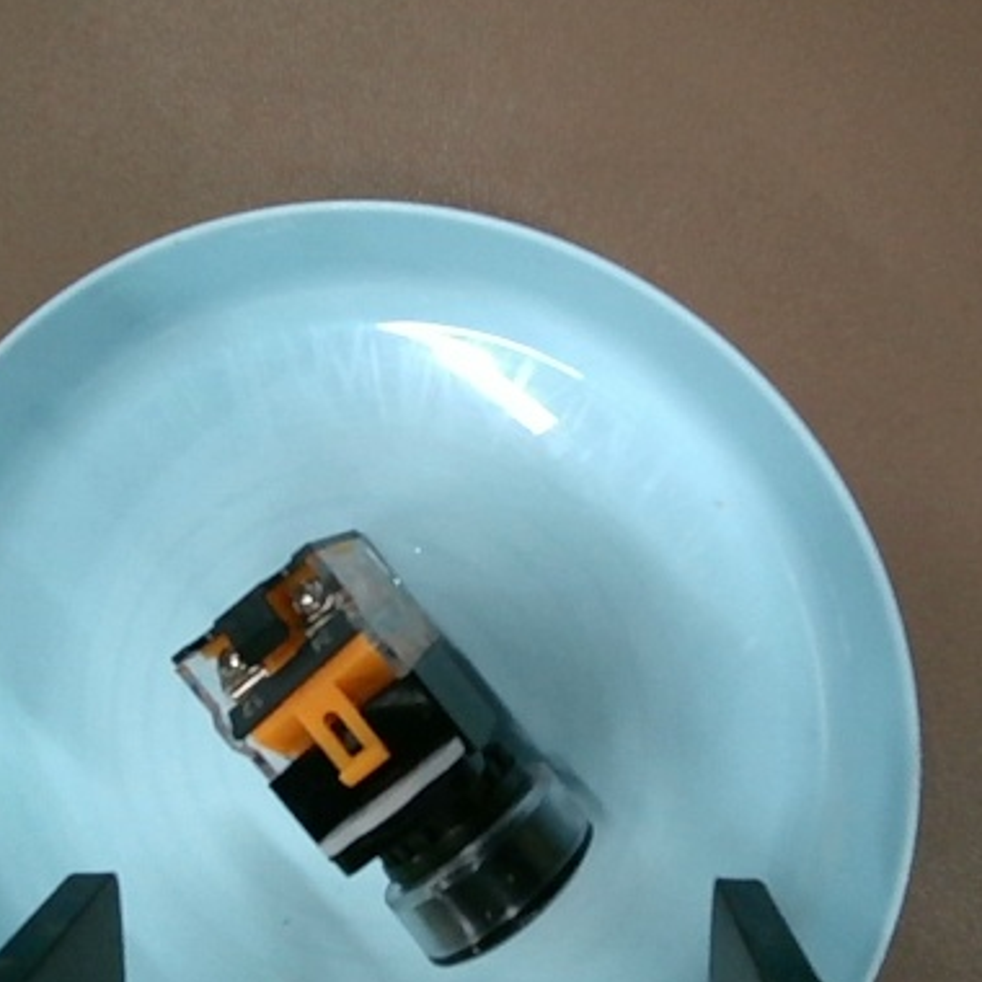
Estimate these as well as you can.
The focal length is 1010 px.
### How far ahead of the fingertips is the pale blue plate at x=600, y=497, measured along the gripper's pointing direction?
1.8 cm

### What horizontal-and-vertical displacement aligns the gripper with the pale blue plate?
3.2 cm right and 7.1 cm up

